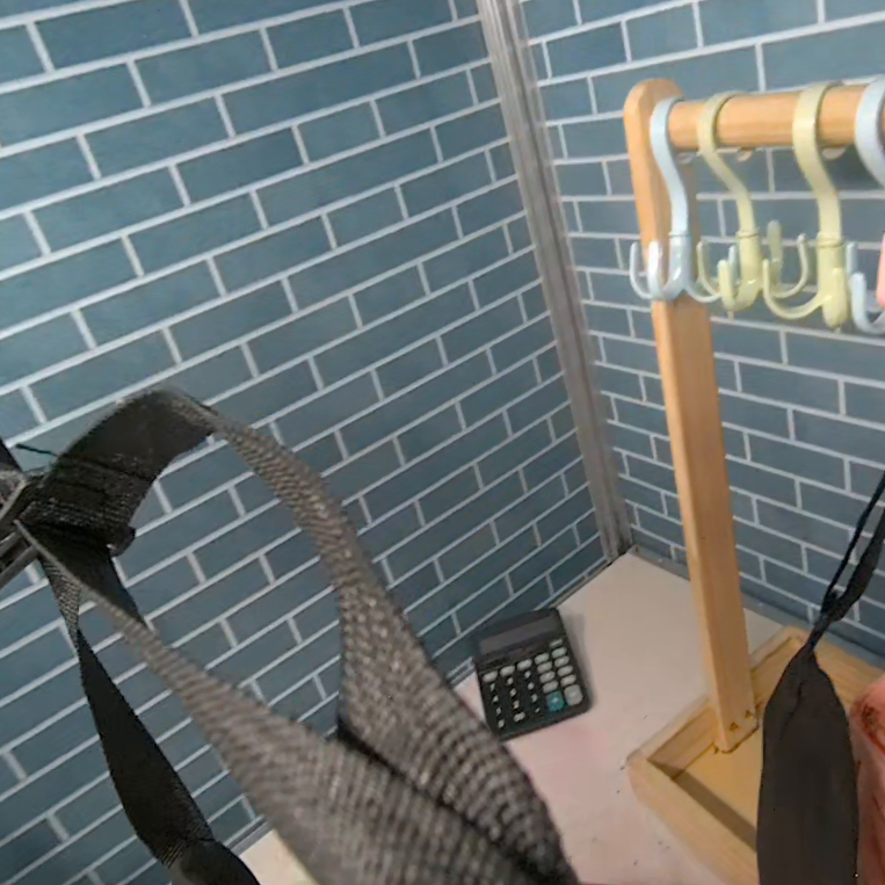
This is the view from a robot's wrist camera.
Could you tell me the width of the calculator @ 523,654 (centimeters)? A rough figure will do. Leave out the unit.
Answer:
12
